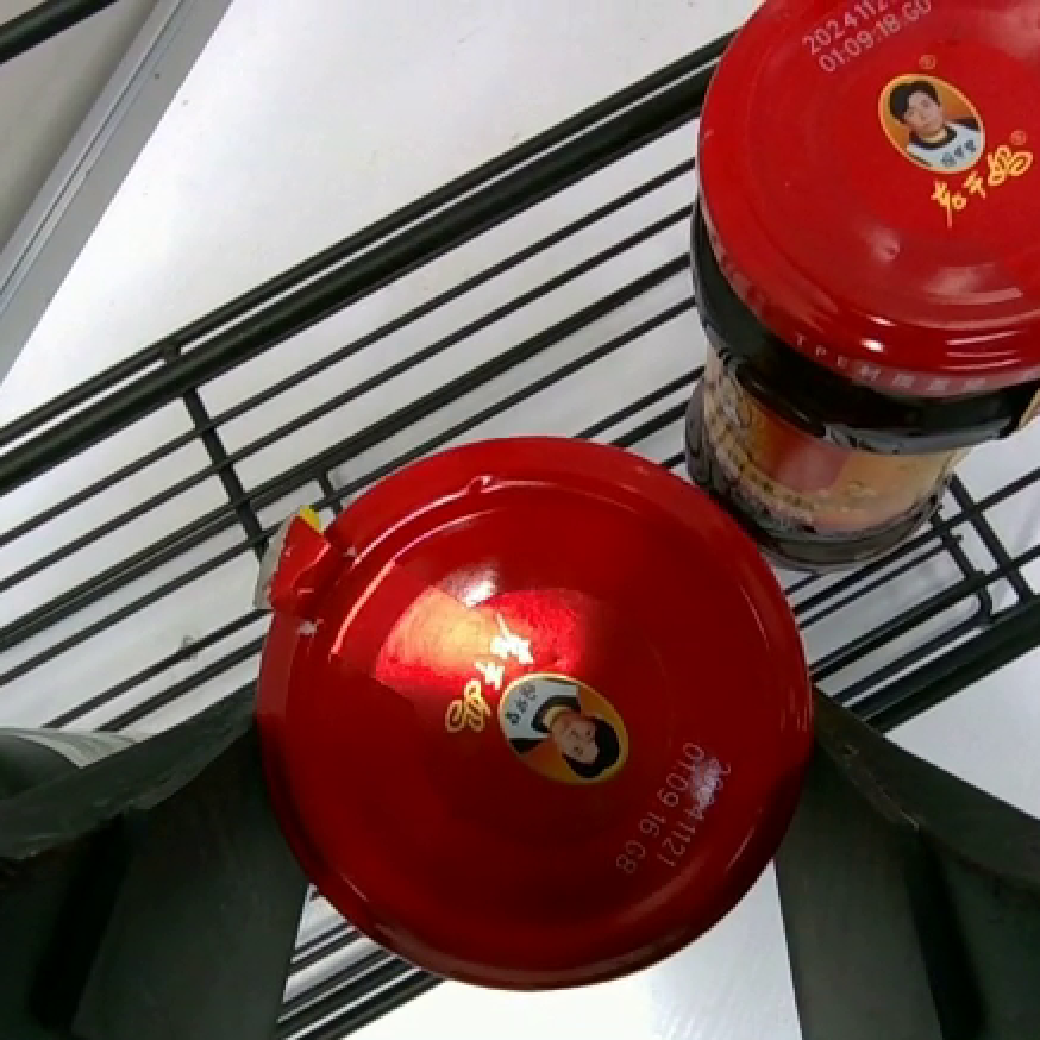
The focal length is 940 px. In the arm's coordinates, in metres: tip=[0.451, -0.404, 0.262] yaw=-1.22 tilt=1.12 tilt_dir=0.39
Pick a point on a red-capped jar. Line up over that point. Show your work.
Red-capped jar: at (957, 189)
Going straight down, the gripper lands at: (547, 684)
Error right in the image ≈ 0.058 m
Error up in the image ≈ 0.059 m
Image right, in the arm's axes = (cos(yaw), sin(yaw)) = (cos(-1.22), sin(-1.22)) = (0.344, -0.939)
Image up, in the arm's axes = (-sin(yaw), cos(yaw)) = (0.939, 0.344)
Move = error right × image right + error up × image up = 0.058 × (0.344, -0.939) + 0.059 × (0.939, 0.344) = (0.075, -0.034) m
Goal = tip + move = (0.451, -0.404) + (0.075, -0.034) = (0.526, -0.438) m
Distance to move = √(0.075² + (-0.034)²) = 0.082 m
Lined up to begin with (within 0.02 m)? 0.082 ≥ 0.02, so no
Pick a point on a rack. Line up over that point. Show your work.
Rack: at (53, 577)
Going straight down, the gripper lands at: (547, 684)
Error right in the image ≈ -0.252 m
Error up in the image ≈ 0.075 m
Image right, in the arm's axes = (cos(yaw), sin(yaw)) = (cos(-1.22), sin(-1.22)) = (0.344, -0.939)
Image up, in the arm's axes = (-sin(yaw), cos(yaw)) = (0.939, 0.344)
Move = error right × image right + error up × image up = -0.252 × (0.344, -0.939) + 0.075 × (0.939, 0.344) = (-0.016, 0.262) m
Goal = tip + move = (0.451, -0.404) + (-0.016, 0.262) = (0.435, -0.142) m
Distance to move = √((-0.016)² + 0.262²) = 0.262 m
Lined up to begin with (within 0.02 m)? 0.262 ≥ 0.02, so no
